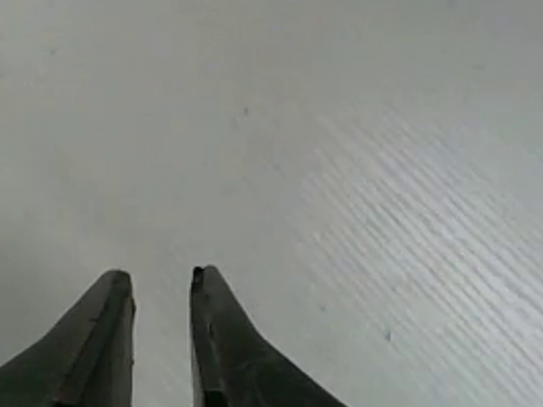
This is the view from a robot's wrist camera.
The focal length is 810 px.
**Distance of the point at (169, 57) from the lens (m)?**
0.251 m

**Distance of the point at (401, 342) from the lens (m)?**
0.247 m

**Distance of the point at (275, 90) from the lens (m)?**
0.252 m

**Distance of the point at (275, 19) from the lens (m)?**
0.255 m

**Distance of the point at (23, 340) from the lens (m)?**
0.239 m

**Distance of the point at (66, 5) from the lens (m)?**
0.250 m

